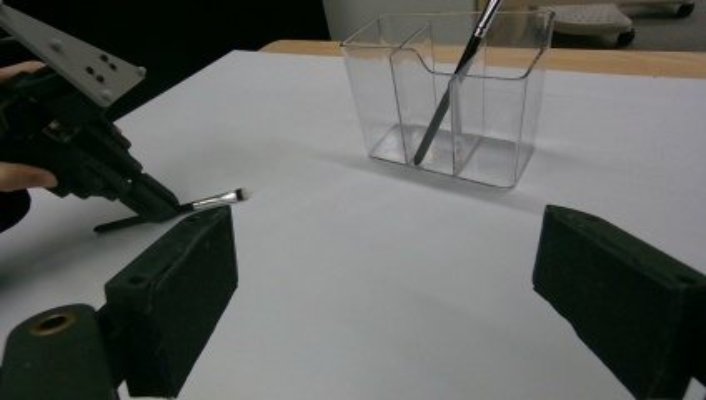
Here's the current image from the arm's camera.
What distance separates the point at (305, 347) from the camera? I'd estimate 20.5 centimetres.
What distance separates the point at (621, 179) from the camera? I'd estimate 24.2 centimetres.
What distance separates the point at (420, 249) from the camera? I'd estimate 23.7 centimetres.
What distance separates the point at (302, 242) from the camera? I'd estimate 26.5 centimetres.
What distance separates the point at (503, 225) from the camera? I'd estimate 23.6 centimetres.
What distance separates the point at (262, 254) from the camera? I'd estimate 26.6 centimetres.
